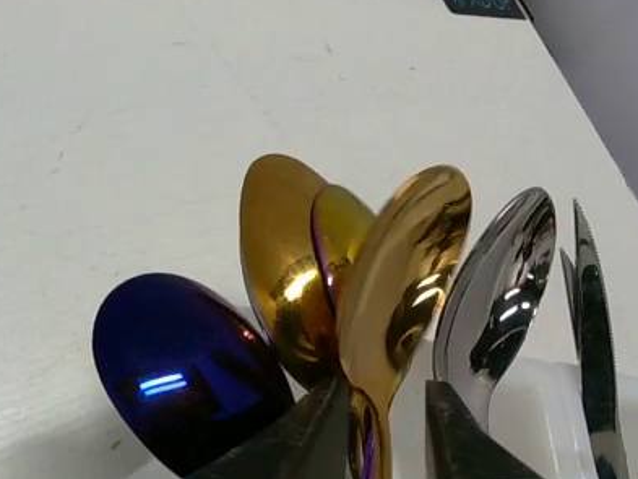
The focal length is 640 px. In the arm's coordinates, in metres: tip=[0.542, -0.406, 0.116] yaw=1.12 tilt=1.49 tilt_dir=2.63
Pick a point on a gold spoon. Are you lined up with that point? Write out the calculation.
Gold spoon: pixel (406, 252)
Going straight down, the gripper lands at: (376, 398)
Offset right in the image ~ -0.006 m (measured parallel to the ground, though from here the point appears right of the landing spot)
Offset up in the image ~ 0.028 m
Image right, in the arm's axes = (cos(yaw), sin(yaw)) = (cos(1.12), sin(1.12)) = (0.436, 0.900)
Image up, in the arm's axes = (-sin(yaw), cos(yaw)) = (-0.900, 0.436)
Move = offset right * image right + offset up * image up = -0.006 * (0.436, 0.900) + 0.028 * (-0.900, 0.436) = (-0.028, 0.007) m
Goal = tip + move = (0.542, -0.406) + (-0.028, 0.007) = (0.514, -0.399) m
Length of the move = sqrt((-0.028)**2 + 0.007**2) = 0.029 m
Lined up (within 0.02 m)? 0.029 >= 0.02, so no
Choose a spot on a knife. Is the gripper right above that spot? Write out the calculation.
Knife: pixel (593, 349)
Going straight down, the gripper lands at: (376, 398)
Offset right in the image ~ 0.088 m
Offset up in the image ~ 0.045 m
Image right, in the arm's axes = (cos(yaw), sin(yaw)) = (cos(1.12), sin(1.12)) = (0.436, 0.900)
Image up, in the arm's axes = (-sin(yaw), cos(yaw)) = (-0.900, 0.436)
Move = offset right * image right + offset up * image up = 0.088 * (0.436, 0.900) + 0.045 * (-0.900, 0.436) = (-0.002, 0.099) m
Goal = tip + move = (0.542, -0.406) + (-0.002, 0.099) = (0.540, -0.307) m
Length of the move = sqrt((-0.002)**2 + 0.099**2) = 0.099 m
Lined up (within 0.02 m)? 0.099 >= 0.02, so no
